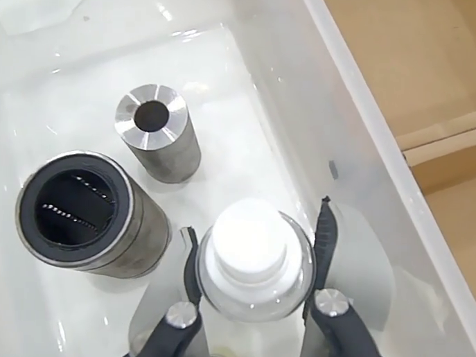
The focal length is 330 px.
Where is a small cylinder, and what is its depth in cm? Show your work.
Location: (154, 125)
Endpoints: (134, 154), (188, 112)
Apparent span = sqrt((188 - 134)^2 + (154 - 112)^2) = 68 px
Physical span ≈ 3.5 cm
Depth = focal length * physical span / apparent span = 330 * 3.5 / 68 = 17.0 cm
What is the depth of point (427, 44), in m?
0.242
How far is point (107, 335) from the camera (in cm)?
19.3
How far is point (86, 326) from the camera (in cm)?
19.4
